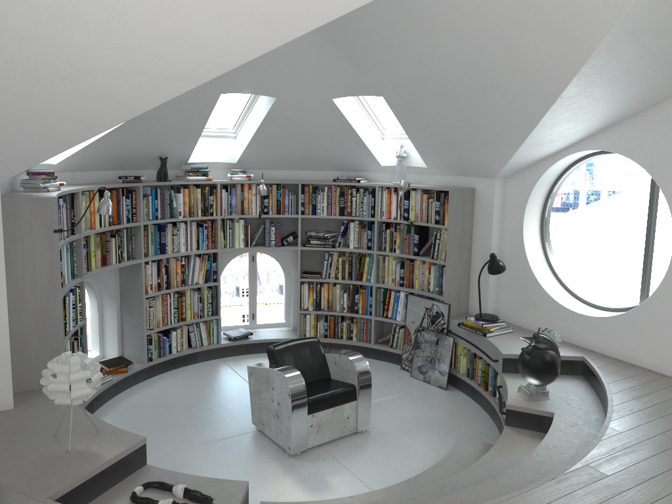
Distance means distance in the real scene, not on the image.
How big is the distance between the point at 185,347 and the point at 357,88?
11.1ft

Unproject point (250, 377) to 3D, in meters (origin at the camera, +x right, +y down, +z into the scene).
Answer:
(-0.74, 1.24, 5.05)

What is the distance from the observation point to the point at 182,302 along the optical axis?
640cm

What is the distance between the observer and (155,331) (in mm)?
6131

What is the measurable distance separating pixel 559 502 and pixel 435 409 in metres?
2.65

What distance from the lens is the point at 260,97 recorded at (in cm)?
607

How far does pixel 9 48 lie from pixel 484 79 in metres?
3.13

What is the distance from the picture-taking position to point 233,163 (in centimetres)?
675

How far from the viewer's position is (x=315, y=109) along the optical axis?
594 cm

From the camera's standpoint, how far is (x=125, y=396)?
5.67m

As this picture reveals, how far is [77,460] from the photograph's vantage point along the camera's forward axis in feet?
10.5

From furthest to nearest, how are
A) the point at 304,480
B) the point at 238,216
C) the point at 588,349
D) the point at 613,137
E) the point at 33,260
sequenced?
the point at 238,216, the point at 588,349, the point at 613,137, the point at 304,480, the point at 33,260

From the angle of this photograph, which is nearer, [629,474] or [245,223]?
[629,474]

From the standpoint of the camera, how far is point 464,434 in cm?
504

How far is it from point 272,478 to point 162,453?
38.0 inches

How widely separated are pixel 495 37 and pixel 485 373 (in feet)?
10.5

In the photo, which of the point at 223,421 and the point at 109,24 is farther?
the point at 223,421

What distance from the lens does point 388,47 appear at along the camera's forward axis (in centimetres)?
458

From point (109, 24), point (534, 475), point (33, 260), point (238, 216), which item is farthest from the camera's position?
point (238, 216)

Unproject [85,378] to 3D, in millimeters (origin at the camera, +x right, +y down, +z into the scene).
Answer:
(-1412, 811, 3280)

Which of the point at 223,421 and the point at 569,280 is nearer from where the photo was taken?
the point at 223,421

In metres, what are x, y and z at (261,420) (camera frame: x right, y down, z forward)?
(-0.63, 1.58, 4.94)

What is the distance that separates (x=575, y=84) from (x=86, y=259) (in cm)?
423
